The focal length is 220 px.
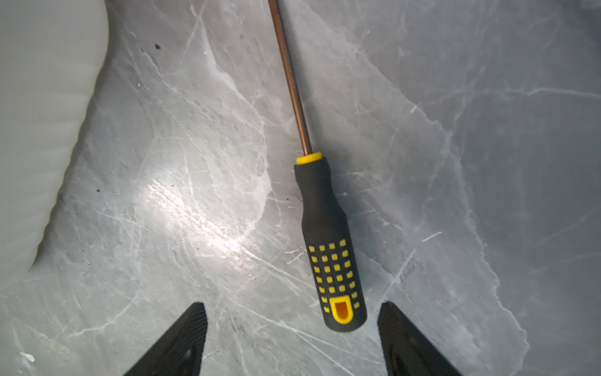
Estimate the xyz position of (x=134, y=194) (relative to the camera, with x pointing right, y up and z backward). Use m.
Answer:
(-0.107, -0.004, -0.145)

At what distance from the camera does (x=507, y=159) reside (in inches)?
4.78

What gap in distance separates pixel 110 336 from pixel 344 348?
0.605ft

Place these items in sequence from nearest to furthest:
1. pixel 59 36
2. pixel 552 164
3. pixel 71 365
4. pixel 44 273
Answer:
pixel 59 36 → pixel 552 164 → pixel 44 273 → pixel 71 365

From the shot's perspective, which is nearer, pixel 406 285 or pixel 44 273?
pixel 406 285

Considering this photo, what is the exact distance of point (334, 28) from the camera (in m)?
0.11

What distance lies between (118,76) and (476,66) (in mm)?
192

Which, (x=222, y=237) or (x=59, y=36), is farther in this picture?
(x=222, y=237)

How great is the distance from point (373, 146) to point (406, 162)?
0.82 inches

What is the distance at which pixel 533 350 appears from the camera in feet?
0.49

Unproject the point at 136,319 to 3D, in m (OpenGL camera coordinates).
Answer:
(-0.126, -0.094, -0.172)

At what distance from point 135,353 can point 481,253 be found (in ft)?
0.86

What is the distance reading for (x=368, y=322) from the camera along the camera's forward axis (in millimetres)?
155

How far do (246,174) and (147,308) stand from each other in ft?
0.42

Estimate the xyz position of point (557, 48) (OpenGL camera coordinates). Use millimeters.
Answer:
(122, 62, -107)

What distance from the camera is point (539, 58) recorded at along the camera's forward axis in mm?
109

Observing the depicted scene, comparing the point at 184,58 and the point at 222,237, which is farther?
the point at 222,237

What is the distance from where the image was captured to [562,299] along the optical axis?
0.454 ft

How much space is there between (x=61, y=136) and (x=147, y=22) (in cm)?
7.4

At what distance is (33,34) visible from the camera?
8.3 centimetres

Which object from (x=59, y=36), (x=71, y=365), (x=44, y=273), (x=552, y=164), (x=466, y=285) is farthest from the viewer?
(x=71, y=365)

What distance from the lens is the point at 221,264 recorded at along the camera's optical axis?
15.3cm

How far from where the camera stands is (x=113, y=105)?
0.430 feet
